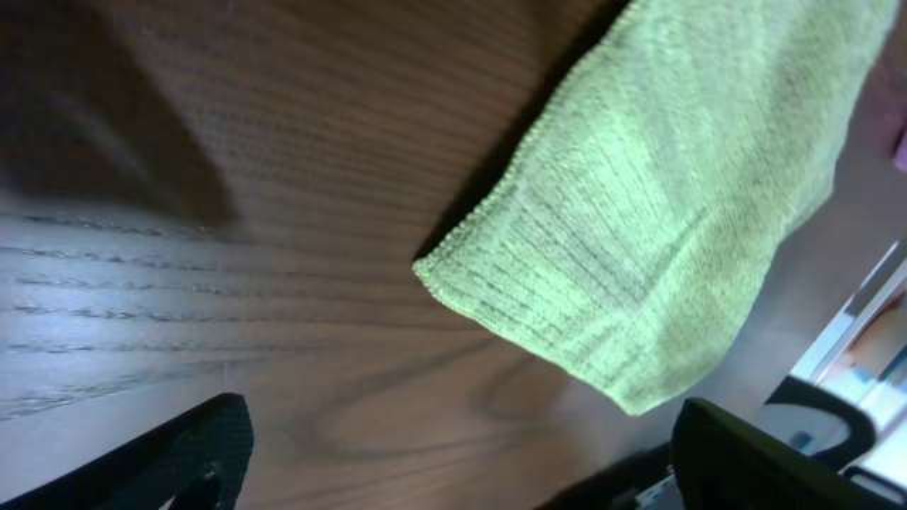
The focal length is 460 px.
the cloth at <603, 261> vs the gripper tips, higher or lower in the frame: higher
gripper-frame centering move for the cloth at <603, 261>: 69 mm right, 26 mm down
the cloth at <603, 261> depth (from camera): 217 mm
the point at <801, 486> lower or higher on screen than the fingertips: lower
